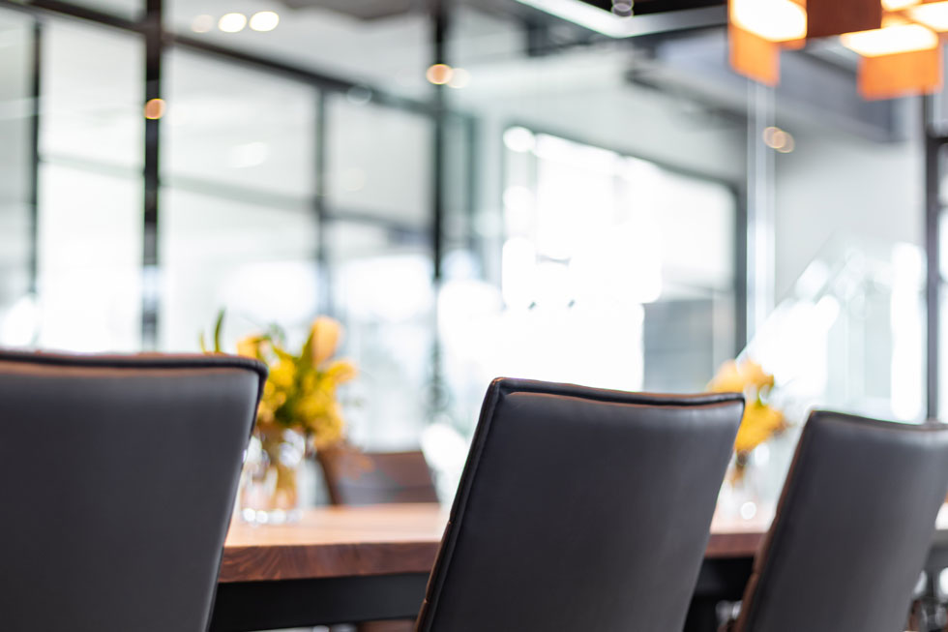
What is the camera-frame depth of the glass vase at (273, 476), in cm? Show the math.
Opposite edges: (279, 430), (265, 523)
True size across the view ≈ 18.6 cm
Size in the image = sqrt((279 - 265)^2 + (523 - 430)^2) = 94 px
Focal length ≈ 1290 px
Depth = focal length * true size / size in the image = 1290 * 18.6 / 94 = 255.3 cm
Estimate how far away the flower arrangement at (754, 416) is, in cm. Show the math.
Opposite edges: (719, 368), (745, 472)
True size across the view ≈ 28.8 cm
Size in the image = sqrt((745 - 719)^2 + (472 - 368)^2) = 107 px
Depth = focal length * true size / size in the image = 1290 * 28.8 / 107 = 347.2 cm
